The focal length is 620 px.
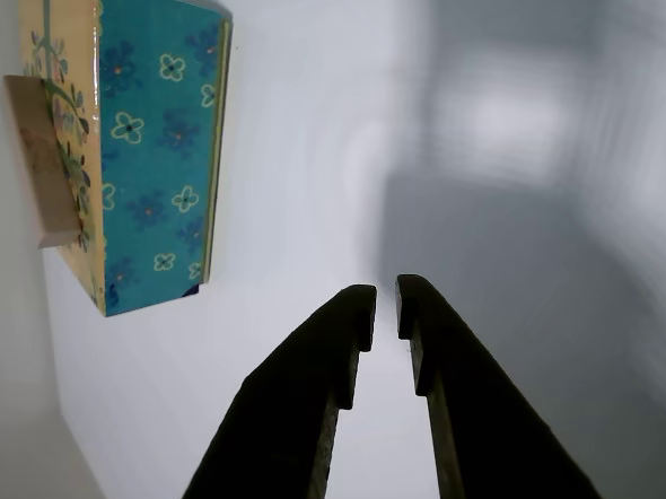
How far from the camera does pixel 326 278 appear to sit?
0.217 m

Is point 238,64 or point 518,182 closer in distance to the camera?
point 518,182

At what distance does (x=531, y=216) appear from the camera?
0.520ft

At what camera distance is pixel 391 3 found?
0.178 meters

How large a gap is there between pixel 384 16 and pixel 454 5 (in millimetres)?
27

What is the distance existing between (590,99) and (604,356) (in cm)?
6.6

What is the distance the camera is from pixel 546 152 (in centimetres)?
15.2

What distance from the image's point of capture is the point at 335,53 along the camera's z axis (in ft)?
0.647

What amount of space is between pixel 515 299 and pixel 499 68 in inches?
2.51

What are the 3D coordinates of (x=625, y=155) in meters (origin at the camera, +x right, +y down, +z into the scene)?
(0.071, -0.023, 0.135)

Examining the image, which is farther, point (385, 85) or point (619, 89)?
point (385, 85)

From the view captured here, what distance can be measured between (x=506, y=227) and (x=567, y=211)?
0.065 feet

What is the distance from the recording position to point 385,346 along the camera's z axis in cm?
19.9

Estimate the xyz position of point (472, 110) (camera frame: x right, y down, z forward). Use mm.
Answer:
(38, -39, 166)

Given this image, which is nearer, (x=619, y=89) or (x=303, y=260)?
(x=619, y=89)

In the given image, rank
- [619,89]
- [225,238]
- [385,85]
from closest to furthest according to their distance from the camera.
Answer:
[619,89] < [385,85] < [225,238]

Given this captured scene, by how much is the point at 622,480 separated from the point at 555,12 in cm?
12.5

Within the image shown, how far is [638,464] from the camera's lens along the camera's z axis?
13.6 cm

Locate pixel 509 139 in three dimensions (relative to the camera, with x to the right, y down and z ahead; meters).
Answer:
(0.047, -0.030, 0.160)

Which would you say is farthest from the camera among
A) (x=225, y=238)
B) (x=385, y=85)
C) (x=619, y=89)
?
(x=225, y=238)

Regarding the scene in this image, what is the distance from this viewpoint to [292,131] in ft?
0.719

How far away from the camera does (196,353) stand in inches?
11.28

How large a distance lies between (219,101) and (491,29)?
12.2 centimetres
